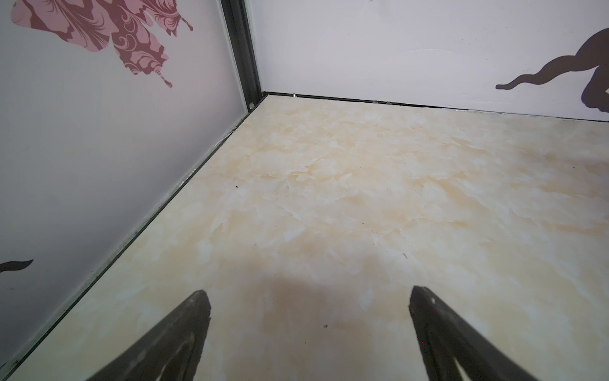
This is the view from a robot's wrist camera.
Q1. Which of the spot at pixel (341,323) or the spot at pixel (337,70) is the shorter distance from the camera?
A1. The spot at pixel (341,323)

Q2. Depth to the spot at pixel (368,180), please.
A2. Around 26 centimeters

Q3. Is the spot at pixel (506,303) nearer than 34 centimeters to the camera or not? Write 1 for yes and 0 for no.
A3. 1

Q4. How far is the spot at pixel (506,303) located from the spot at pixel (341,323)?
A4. Around 13 centimeters

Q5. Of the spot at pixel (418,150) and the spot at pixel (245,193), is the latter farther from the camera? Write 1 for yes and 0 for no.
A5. 0

